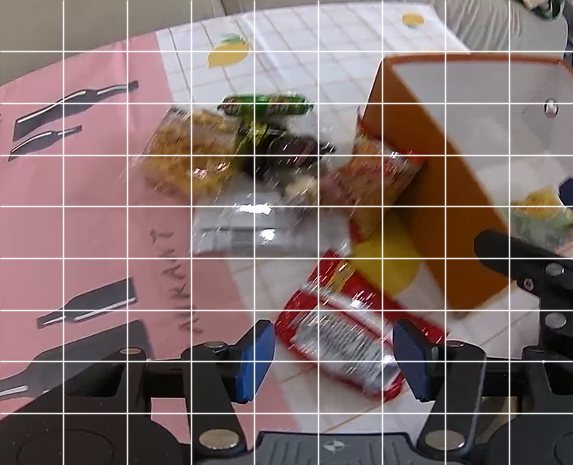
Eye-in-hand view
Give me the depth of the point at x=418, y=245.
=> 0.336 metres
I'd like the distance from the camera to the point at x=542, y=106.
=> 0.427 metres
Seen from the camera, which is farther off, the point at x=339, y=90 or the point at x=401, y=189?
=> the point at x=339, y=90
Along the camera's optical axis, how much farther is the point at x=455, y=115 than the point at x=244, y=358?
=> 0.311 metres
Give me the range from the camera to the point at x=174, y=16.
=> 0.524 metres
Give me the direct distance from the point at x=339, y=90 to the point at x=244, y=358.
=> 0.408 metres
